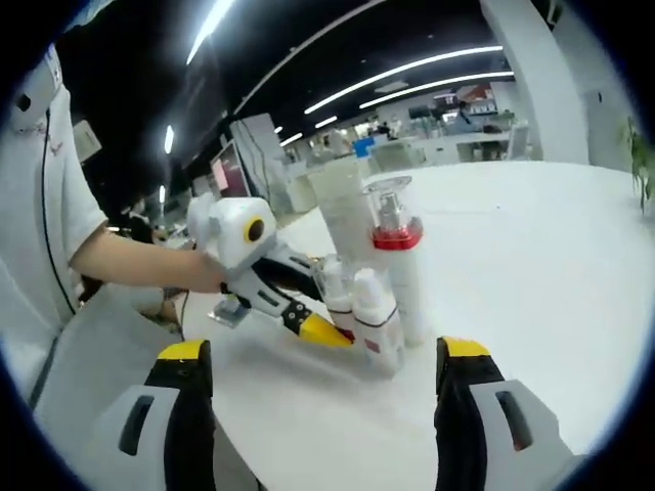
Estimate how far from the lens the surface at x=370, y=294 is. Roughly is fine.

Approximately 14 cm.

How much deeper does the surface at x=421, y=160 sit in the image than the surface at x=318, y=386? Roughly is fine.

I'd say 187 cm.

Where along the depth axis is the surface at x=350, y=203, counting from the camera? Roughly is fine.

It's about 18 cm away.

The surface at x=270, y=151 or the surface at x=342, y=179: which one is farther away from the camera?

The surface at x=270, y=151, it's more distant.

